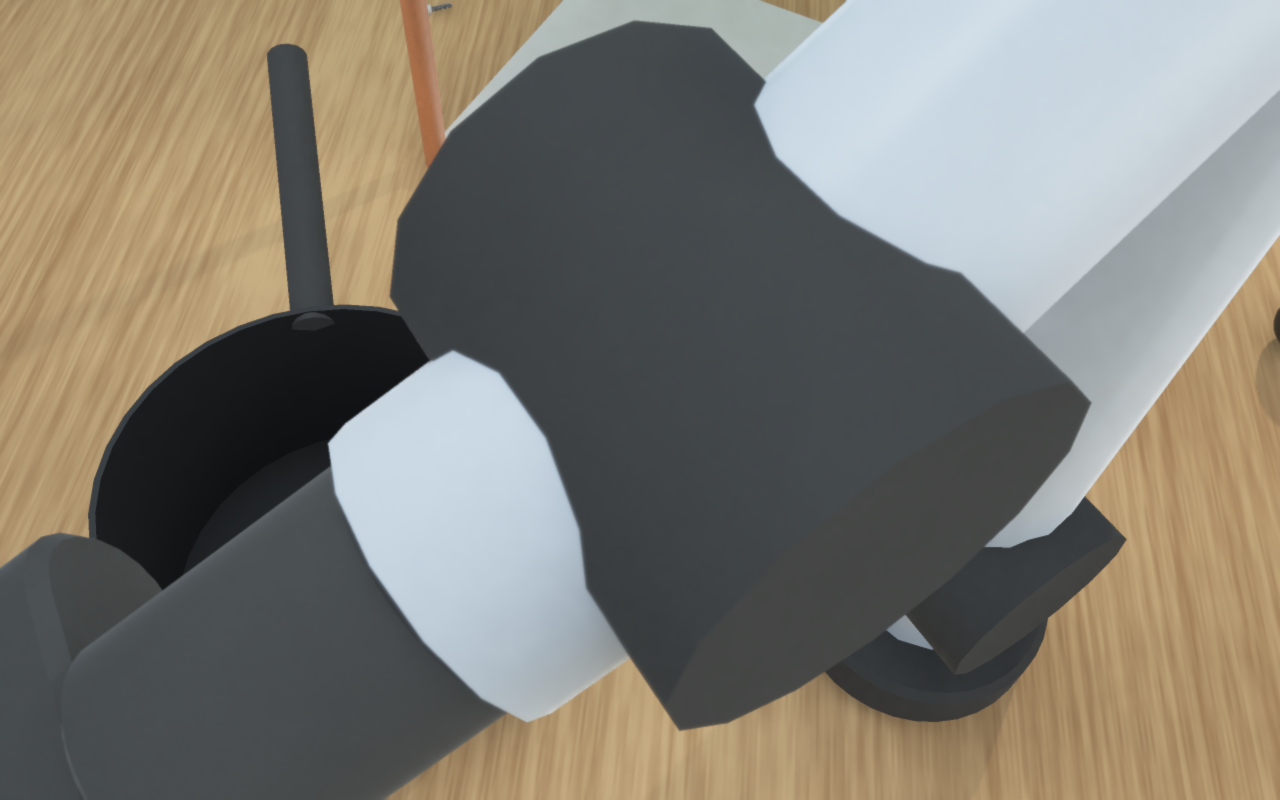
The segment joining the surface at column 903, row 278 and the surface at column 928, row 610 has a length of 34.2 centimetres.
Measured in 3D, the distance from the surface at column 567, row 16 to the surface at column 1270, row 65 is 70.3 centimetres.
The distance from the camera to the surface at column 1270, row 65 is 21.6 centimetres.
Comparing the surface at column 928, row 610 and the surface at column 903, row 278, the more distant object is the surface at column 928, row 610.
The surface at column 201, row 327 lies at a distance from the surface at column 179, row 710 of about 53.6 centimetres.
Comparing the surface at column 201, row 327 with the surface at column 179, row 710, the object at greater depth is the surface at column 201, row 327.
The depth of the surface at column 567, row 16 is 86.0 centimetres.
